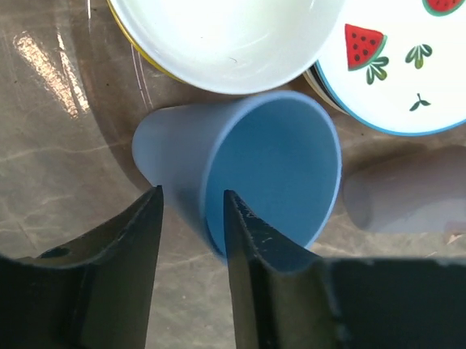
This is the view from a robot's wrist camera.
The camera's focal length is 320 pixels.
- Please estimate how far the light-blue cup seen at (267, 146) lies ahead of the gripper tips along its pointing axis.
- 4.8 cm.
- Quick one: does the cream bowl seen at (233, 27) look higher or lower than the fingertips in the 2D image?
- Higher.
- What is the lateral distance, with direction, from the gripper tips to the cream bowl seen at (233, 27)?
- 2.1 cm to the right.
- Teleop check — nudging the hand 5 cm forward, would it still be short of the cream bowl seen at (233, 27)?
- Yes.
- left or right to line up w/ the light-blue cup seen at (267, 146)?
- Right.
